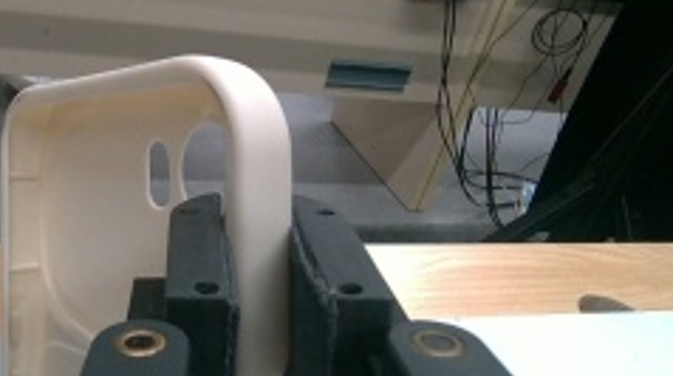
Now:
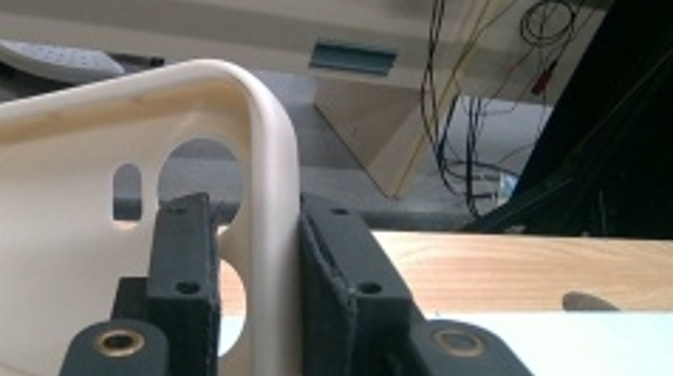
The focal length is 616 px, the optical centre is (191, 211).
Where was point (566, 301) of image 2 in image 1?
[582, 303]
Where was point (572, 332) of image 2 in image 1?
[580, 332]
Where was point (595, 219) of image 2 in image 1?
[619, 224]
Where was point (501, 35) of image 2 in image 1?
[514, 46]
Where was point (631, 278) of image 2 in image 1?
[646, 279]
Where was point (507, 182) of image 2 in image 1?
[529, 190]
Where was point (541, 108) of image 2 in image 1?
[558, 116]
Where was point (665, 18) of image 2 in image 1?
out of view
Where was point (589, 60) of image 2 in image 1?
[603, 67]
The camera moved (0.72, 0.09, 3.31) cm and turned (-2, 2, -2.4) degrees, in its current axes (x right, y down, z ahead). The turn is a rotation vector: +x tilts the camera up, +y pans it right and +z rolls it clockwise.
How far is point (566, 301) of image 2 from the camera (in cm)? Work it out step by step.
In image 1: (582, 303)
Lens distortion: small
Corrected for the turn = (582, 303) rotated by (2, -2, 2.4) degrees = (547, 295)
Parallax in x = 547 - 566 = -19 px
Pixels from centre = 547 - 191 = 356 px
Depth = (focal length * move right - pixels from centre * move ahead) / parallax = (616 * 0.72 - 356 * 3.31) / (-19) = (443.52 - 1178.36) / (-19) = -734.84 / (-19) = 38.7 cm
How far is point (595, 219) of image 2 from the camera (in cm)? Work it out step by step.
In image 1: (619, 224)
Lens distortion: small
Corrected for the turn = (619, 224) rotated by (2, -2, 2.4) degrees = (587, 219)
Parallax in x = 587 - 595 = -8 px, too small to triangulate
Depth by eye: about 136.1 cm
